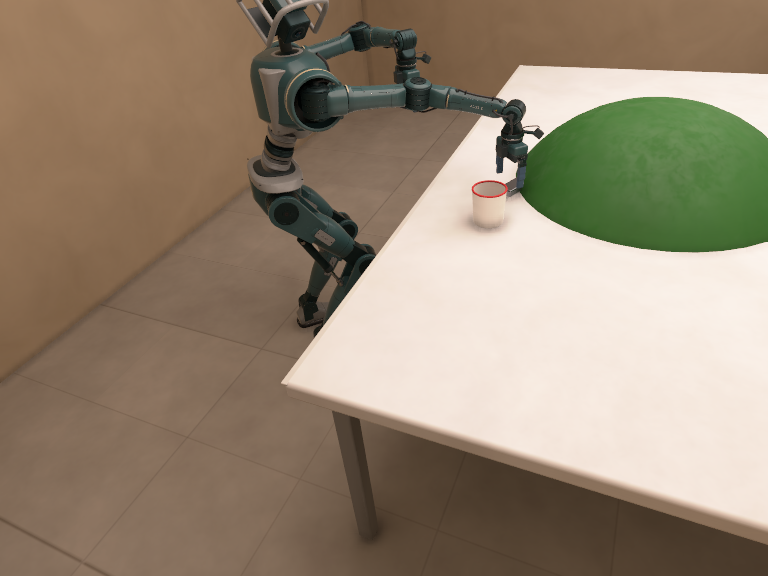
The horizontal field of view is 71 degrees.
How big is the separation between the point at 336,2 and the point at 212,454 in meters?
3.678

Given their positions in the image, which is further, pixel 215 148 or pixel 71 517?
pixel 215 148

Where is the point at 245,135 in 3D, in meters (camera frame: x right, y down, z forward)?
(-0.915, -1.008, 3.537)

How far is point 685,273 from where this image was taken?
1.356m

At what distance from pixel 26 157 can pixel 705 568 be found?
287.4 cm

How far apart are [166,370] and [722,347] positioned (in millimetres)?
2054

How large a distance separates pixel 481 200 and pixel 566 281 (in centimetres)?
34.5

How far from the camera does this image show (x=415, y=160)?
377.9cm

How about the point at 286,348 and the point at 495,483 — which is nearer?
the point at 495,483

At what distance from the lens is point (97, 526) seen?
1770mm

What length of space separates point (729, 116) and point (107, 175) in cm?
261.4

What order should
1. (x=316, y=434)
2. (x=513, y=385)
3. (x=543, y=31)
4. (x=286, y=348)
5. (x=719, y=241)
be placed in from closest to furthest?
(x=513, y=385), (x=719, y=241), (x=316, y=434), (x=286, y=348), (x=543, y=31)

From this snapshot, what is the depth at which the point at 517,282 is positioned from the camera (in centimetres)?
138.4

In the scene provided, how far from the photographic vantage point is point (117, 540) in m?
1.725

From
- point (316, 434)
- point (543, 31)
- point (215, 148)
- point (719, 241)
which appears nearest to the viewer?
point (719, 241)

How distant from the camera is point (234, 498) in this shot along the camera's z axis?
180.9cm

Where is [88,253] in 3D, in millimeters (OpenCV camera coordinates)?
(-1451, -169, 2627)

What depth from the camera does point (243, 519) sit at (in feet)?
5.728

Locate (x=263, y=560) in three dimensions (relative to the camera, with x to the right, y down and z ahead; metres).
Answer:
(-0.368, 0.832, 1.635)

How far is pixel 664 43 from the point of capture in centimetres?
388.7

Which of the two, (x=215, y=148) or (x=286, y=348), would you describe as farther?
(x=215, y=148)

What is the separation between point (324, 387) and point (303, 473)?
0.843 m

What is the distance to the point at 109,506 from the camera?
182.4 cm
